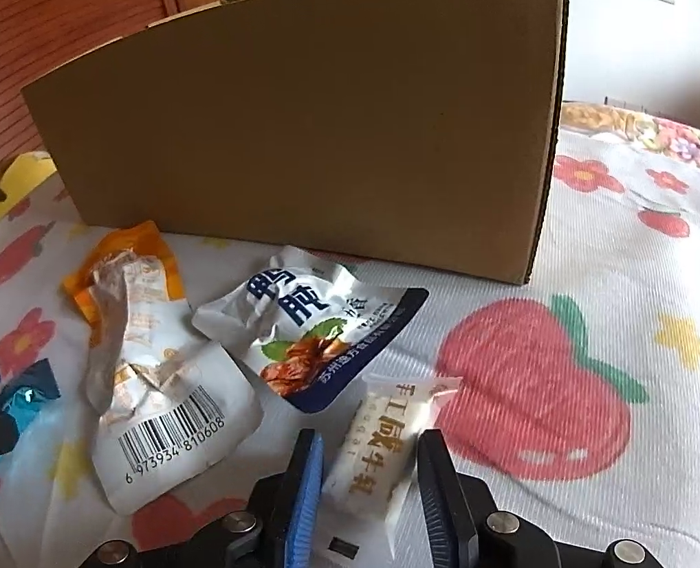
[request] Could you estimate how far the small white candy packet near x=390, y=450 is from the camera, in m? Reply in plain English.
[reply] In this image, the depth of the small white candy packet near x=390, y=450 is roughly 0.11 m.
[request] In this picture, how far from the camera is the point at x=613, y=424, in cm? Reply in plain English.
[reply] Looking through the camera, the point at x=613, y=424 is about 12 cm away.
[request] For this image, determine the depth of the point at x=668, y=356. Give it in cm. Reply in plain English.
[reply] The camera sees the point at x=668, y=356 at a depth of 14 cm.
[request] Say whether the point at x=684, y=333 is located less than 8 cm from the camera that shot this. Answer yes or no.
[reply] no
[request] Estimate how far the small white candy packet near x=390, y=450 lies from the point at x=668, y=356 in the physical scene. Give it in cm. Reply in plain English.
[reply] The real-world distance between the point at x=668, y=356 and the small white candy packet near x=390, y=450 is approximately 12 cm.
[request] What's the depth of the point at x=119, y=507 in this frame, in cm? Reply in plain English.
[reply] From where the picture was taken, the point at x=119, y=507 is about 12 cm away.
